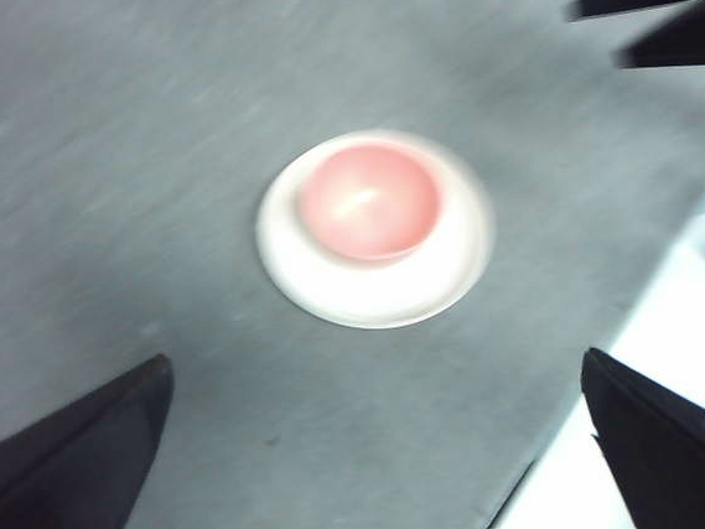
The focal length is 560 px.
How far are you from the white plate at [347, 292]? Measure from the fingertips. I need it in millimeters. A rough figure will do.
359 millimetres.

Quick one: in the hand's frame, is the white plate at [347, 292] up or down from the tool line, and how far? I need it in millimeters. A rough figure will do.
146 millimetres down.

